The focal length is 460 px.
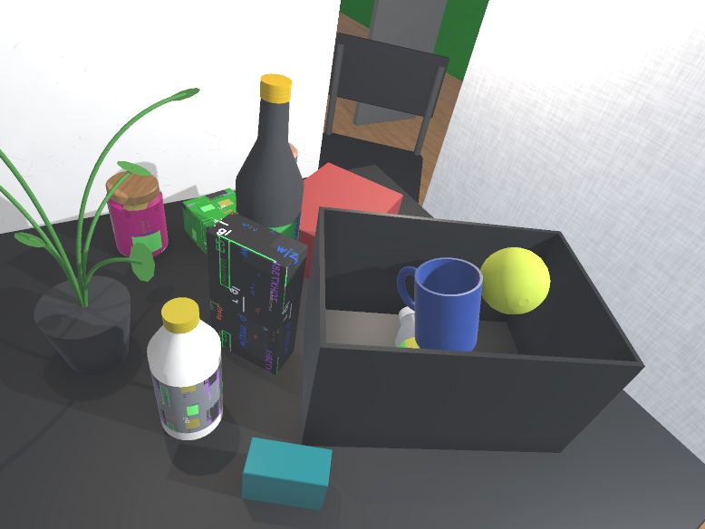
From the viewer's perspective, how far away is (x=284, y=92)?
442mm

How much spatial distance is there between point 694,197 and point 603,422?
1.167 ft

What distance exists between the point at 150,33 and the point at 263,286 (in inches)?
23.41

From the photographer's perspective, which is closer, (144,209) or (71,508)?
(71,508)

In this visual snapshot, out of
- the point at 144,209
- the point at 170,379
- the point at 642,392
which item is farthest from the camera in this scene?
the point at 642,392

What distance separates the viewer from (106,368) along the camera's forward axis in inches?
20.15

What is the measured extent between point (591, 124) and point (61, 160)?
93.6 centimetres

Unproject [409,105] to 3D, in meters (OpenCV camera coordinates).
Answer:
(0.221, -0.620, 1.809)

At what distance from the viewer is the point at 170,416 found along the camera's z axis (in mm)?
448

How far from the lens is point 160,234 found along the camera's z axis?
0.645m

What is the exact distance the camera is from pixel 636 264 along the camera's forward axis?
2.504 ft

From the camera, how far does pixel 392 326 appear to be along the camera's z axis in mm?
637

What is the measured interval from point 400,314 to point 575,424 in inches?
9.24

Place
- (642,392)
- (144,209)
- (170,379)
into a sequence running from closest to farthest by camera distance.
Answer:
(170,379) < (144,209) < (642,392)

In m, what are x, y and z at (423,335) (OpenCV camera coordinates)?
(0.081, 0.081, 0.526)

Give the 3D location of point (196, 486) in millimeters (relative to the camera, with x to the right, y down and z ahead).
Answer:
(-151, 215, 445)

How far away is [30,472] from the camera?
43.0 centimetres

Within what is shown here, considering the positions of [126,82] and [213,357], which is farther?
[126,82]

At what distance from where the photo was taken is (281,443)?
0.432 meters

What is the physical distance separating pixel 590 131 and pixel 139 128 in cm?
81.5

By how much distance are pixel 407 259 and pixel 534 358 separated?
21.5cm

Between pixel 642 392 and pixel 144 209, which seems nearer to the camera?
pixel 144 209

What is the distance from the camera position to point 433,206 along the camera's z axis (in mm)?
1140
